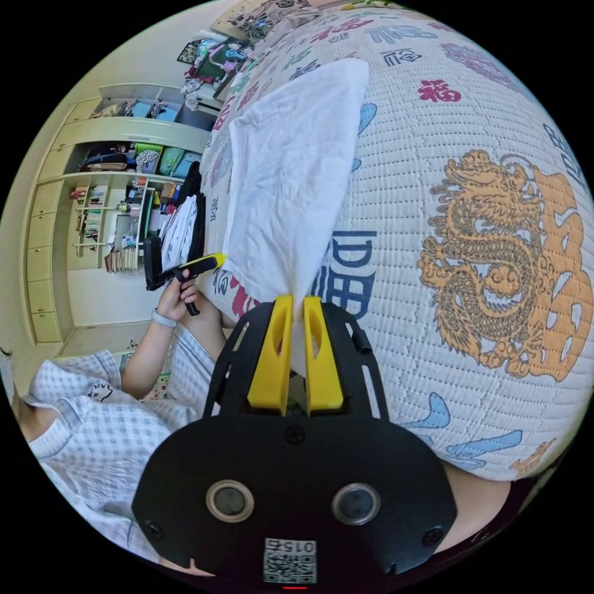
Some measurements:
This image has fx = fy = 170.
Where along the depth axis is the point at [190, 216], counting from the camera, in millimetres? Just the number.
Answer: 427
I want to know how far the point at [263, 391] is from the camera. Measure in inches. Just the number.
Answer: 2.4
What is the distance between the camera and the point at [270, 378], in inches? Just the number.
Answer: 2.6
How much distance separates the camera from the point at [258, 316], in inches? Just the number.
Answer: 3.9
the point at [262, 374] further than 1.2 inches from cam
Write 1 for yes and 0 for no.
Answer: 1
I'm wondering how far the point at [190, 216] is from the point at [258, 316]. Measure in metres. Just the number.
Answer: 0.516
